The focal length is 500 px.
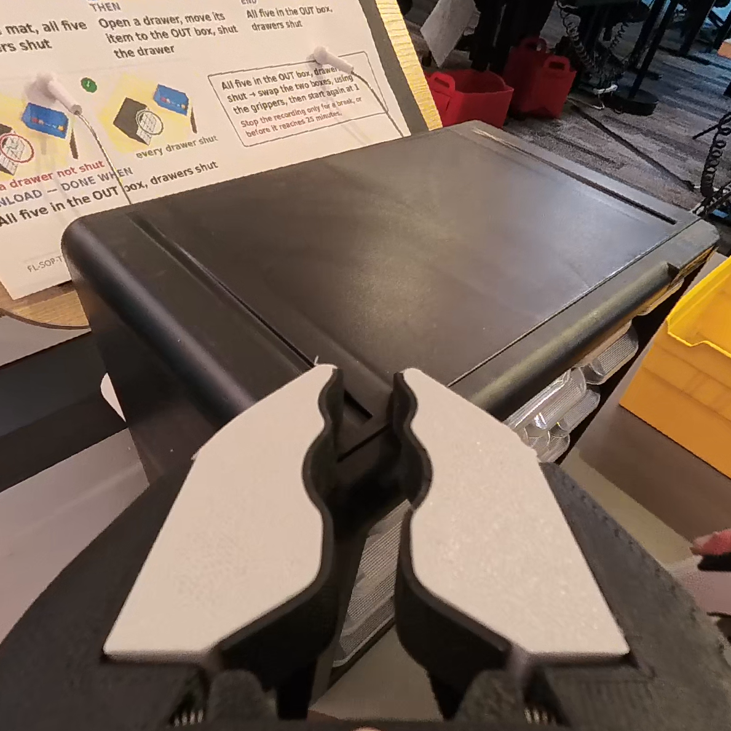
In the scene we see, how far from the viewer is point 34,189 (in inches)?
9.06

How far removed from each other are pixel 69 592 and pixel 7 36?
0.267 metres

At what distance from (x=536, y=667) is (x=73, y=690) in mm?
56

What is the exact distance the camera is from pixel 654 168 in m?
3.023

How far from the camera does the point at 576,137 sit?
3237 millimetres

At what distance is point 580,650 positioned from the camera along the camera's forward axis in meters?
0.059

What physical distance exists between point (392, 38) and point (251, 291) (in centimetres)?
30.4

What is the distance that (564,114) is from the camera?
351.9 centimetres

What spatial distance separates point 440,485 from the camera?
0.087 metres

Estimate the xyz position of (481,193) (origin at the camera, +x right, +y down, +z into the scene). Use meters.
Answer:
(0.056, -0.079, 0.246)

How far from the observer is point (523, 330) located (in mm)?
175

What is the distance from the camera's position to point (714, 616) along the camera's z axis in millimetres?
239

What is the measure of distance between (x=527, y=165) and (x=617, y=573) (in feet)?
0.829

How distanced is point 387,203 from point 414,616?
0.191 m

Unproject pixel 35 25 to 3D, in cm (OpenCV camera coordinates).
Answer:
(-14.8, -15.0, 24.3)

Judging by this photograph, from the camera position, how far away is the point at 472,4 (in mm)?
3178

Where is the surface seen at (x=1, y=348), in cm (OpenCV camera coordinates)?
(-30.9, -1.0, 42.9)
